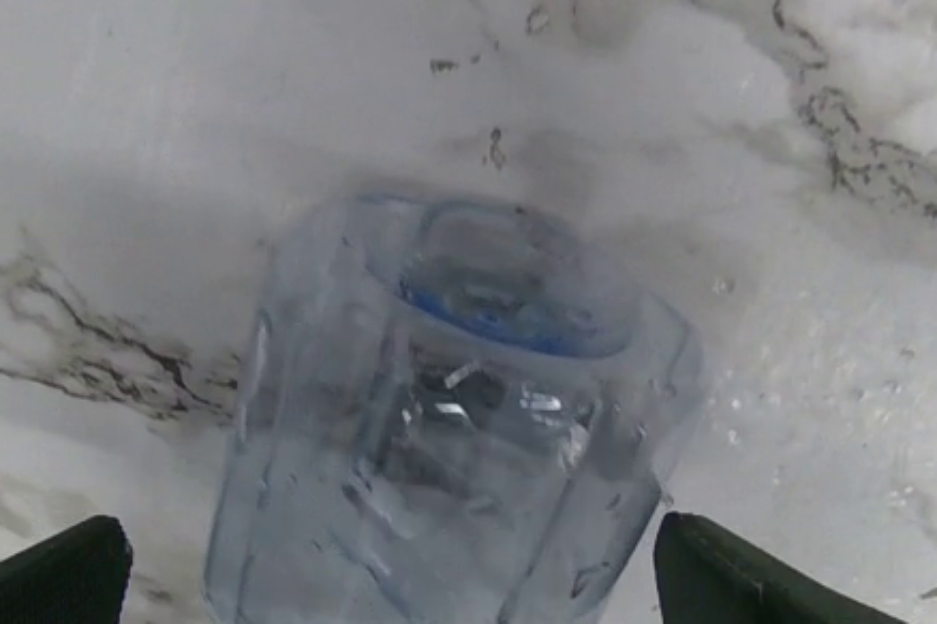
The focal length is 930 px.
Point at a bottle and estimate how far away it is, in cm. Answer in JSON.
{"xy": [467, 396], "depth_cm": 14.1}
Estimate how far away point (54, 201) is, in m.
0.141
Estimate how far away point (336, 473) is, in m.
0.153
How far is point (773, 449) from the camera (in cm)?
15.5
